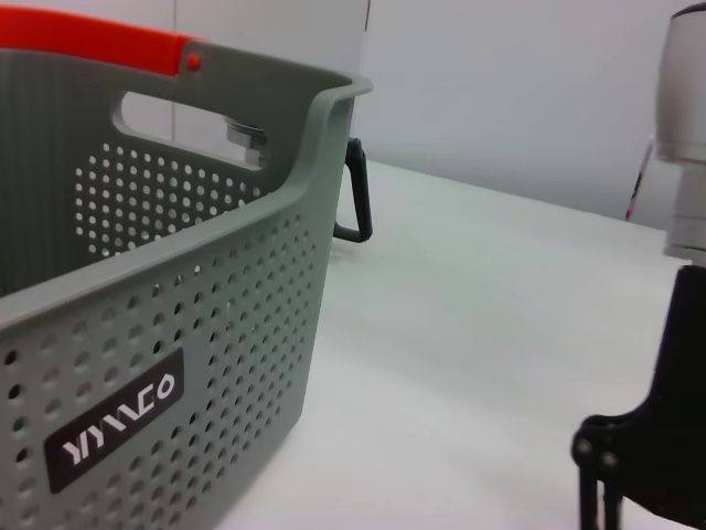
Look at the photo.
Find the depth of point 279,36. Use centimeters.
About 73.0 centimeters
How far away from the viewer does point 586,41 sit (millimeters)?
About 837 millimeters
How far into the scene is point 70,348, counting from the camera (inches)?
About 7.2 inches
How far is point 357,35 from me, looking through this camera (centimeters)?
About 90.1 centimeters
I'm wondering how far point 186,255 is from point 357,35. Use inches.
About 29.8 inches
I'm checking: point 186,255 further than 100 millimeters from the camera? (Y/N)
Y
